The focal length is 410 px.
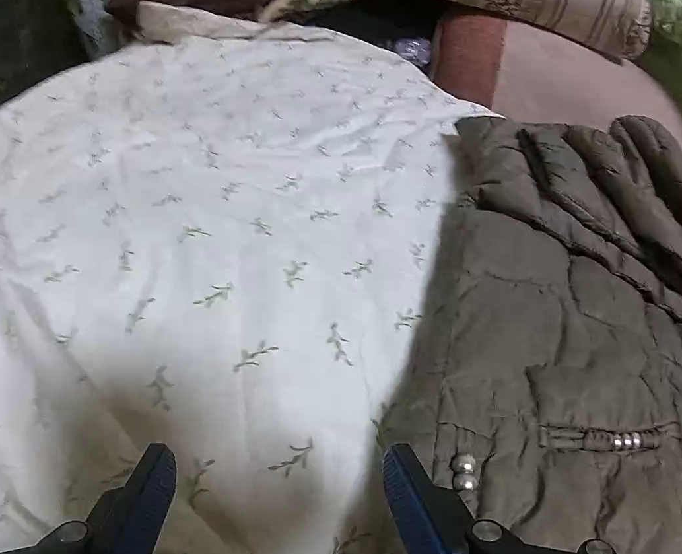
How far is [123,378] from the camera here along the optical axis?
189 mm

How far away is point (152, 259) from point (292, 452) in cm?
15.9

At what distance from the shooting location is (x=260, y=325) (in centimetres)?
22.9

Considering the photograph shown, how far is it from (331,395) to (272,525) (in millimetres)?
75

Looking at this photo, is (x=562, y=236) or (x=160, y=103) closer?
(x=562, y=236)

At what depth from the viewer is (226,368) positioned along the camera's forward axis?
20.5 centimetres

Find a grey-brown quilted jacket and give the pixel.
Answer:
[607,365]

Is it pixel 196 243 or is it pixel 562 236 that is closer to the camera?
pixel 196 243

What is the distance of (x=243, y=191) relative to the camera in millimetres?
321

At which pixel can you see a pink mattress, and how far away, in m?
[567,80], 0.558 m

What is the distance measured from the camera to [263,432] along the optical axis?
0.185 metres

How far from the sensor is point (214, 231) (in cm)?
28.0

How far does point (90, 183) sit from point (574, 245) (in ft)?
1.394

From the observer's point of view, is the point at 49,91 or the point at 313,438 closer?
the point at 313,438

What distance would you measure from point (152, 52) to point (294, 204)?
0.464 metres

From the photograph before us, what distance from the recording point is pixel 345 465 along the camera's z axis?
0.603 feet

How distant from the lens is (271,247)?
27.7 cm

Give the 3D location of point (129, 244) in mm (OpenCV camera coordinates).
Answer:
(-146, -27, 258)

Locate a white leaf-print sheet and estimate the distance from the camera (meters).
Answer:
(165, 247), 0.261 meters

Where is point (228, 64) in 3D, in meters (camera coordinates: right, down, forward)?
(-0.153, -0.324, 0.533)
